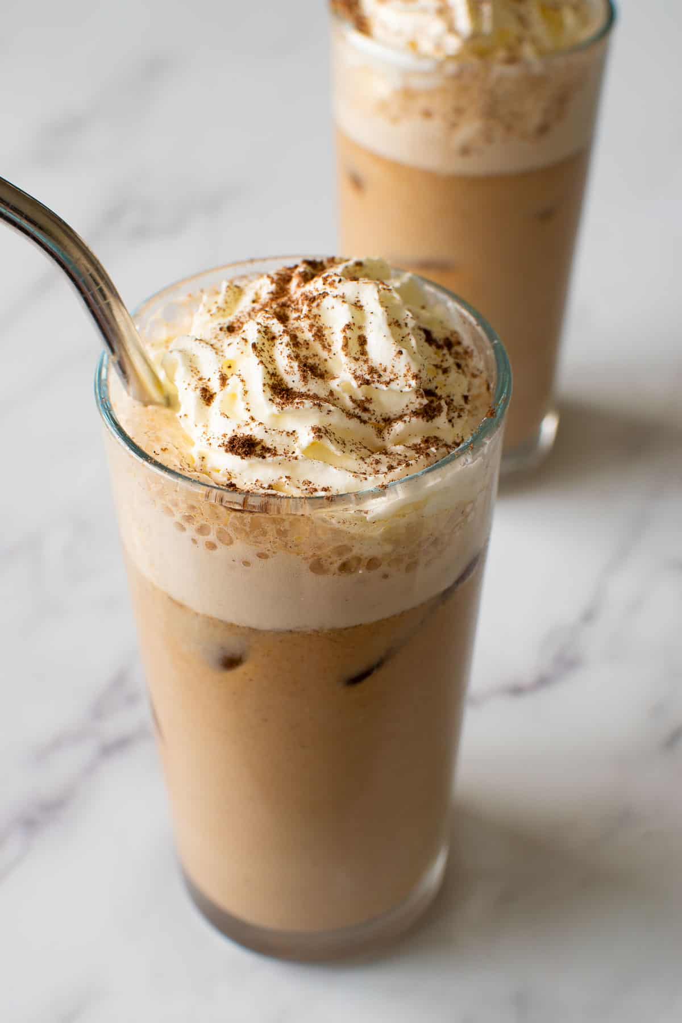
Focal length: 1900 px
<question>What distance separates the tall glass at (306, 668) from the camera, in m? Answer in a sentence.</question>
<answer>I'd say 0.39 m.</answer>
<question>Report the depth value at the foam layer at (290, 533). [m] Tell me briefly.</question>
<answer>Depth: 0.37 m.</answer>
<question>Do you think the glass rim at (324, 498) or the glass base at (328, 939) is closer to the camera? Tell me briefly.</question>
<answer>Closer: the glass rim</answer>
<question>How far is the whipped cream swirl at (321, 378) from me, looking through this camera, in m? Tell me briefly.</question>
<answer>Somewhere near 0.39 m.</answer>
